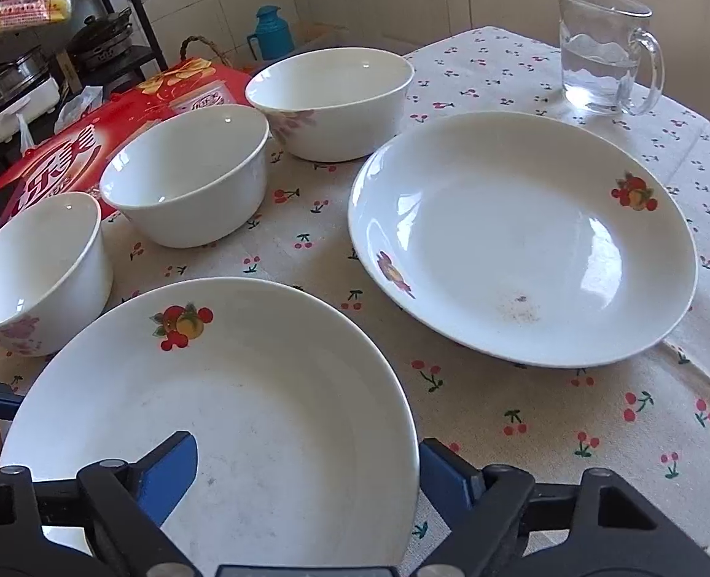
the point at (675, 204)-to-point at (242, 241) depth gap (metres) ... 0.065
depth to the point at (621, 325) (metres) ... 0.186
nearer the camera, the point at (536, 137) or the point at (233, 523) ... point at (233, 523)
